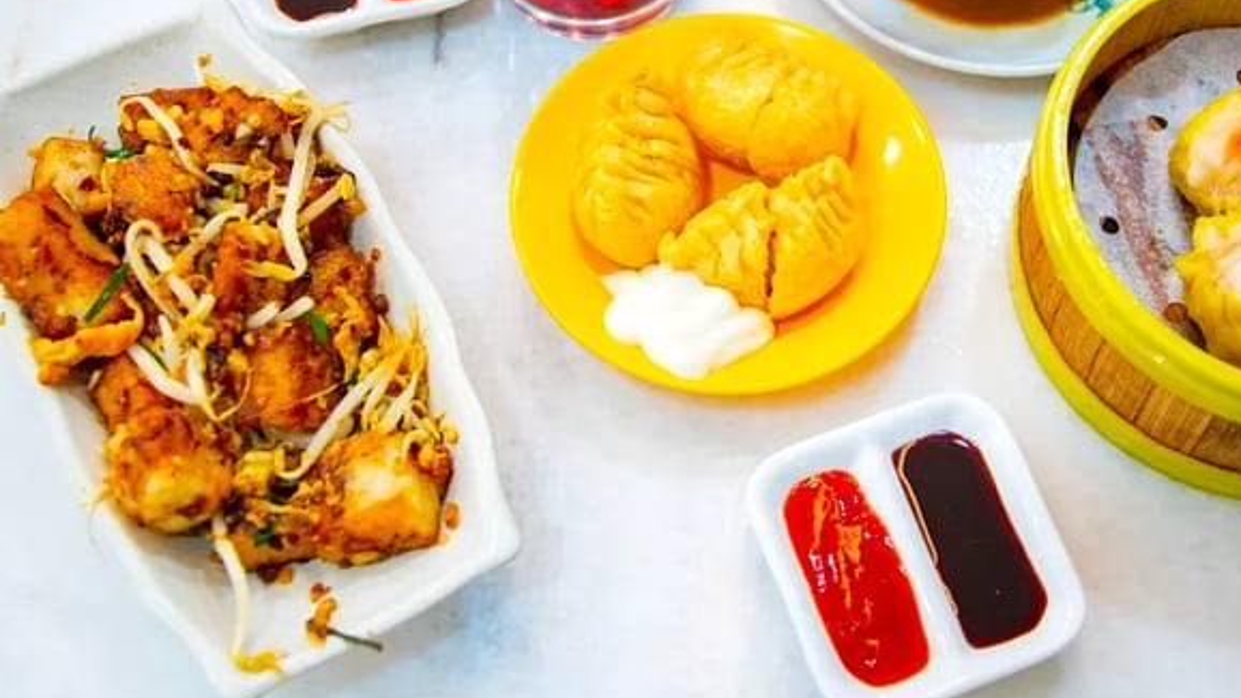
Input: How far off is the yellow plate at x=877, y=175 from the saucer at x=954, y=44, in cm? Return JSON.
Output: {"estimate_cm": 6.0}
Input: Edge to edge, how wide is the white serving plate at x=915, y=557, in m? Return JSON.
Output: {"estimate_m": 0.091}
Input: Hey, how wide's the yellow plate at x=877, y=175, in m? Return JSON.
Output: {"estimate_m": 0.143}
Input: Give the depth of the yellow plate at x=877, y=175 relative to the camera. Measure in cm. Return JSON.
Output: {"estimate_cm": 74.3}
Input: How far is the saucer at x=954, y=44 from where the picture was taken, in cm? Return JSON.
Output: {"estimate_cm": 76.9}
